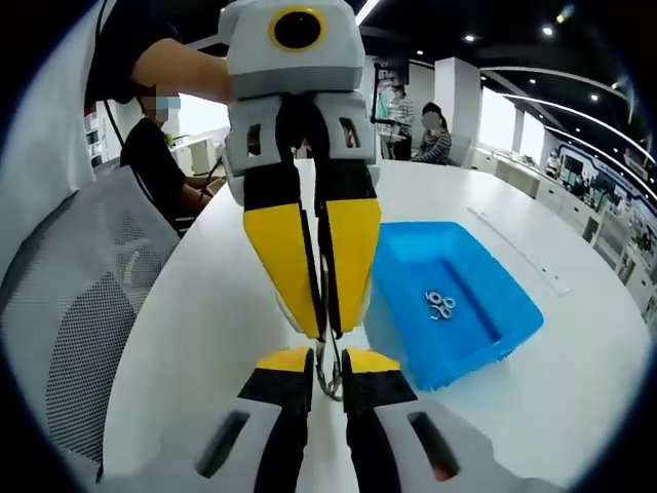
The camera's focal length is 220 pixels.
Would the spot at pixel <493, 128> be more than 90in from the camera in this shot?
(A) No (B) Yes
(B)

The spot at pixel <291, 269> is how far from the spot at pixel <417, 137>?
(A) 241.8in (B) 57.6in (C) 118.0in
(C)

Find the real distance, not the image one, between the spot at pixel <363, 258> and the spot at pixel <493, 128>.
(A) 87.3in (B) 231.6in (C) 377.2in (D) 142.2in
(B)

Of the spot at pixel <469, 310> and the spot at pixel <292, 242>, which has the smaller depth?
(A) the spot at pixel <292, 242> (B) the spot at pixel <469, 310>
(A)

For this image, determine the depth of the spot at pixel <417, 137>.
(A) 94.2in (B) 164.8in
(A)

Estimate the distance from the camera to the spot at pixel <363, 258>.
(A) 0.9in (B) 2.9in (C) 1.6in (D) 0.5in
(B)

